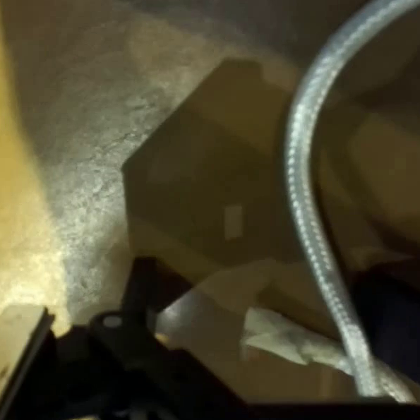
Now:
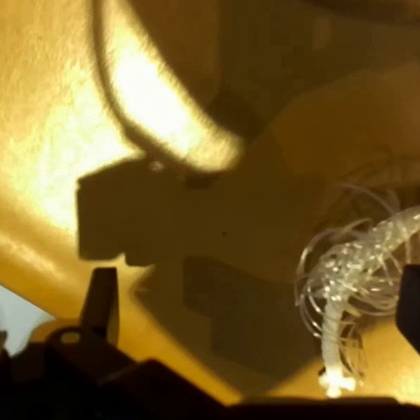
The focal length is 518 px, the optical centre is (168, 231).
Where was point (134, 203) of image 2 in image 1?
out of view
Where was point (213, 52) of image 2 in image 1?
out of view
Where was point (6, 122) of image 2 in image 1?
out of view
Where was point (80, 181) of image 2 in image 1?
out of view
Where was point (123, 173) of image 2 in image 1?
out of view
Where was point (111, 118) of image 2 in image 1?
out of view
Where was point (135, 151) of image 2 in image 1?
out of view
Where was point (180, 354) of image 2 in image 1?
out of view
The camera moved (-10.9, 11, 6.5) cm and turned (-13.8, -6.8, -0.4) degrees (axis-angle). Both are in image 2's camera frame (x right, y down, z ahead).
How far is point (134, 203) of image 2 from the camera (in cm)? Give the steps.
Match in image 1: out of view, so can't triangulate
Depth: about 19.3 cm
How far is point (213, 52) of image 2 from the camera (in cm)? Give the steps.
Match in image 1: out of view, so can't triangulate
Depth: about 16.3 cm
